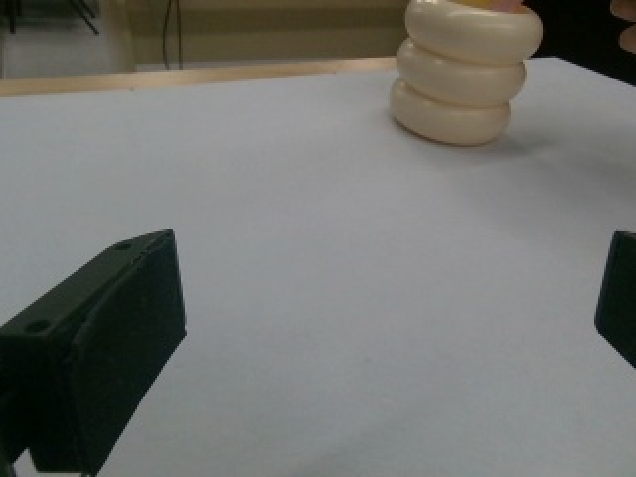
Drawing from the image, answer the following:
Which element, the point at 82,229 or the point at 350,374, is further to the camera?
the point at 82,229

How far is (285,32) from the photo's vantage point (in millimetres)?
1480

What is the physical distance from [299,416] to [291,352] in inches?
1.08

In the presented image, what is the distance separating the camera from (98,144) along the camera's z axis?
0.292 m

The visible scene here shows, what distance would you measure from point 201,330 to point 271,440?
0.055 meters

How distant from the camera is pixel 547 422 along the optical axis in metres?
0.159

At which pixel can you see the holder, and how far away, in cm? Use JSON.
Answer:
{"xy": [464, 80], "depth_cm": 30.6}

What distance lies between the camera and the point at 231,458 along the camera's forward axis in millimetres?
142

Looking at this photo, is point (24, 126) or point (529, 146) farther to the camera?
point (529, 146)

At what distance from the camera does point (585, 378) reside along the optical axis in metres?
0.176

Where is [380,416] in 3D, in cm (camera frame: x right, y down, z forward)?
(2.3, 6.5, 15.7)

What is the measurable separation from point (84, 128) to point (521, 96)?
422mm

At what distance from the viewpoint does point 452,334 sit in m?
0.190

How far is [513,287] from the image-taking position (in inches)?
8.56

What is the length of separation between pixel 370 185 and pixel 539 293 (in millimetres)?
121

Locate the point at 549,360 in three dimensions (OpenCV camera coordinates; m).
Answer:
(0.102, 0.054, 0.182)

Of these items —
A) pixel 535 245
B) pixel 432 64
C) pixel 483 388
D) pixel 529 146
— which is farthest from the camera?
pixel 529 146

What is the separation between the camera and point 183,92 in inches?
14.81
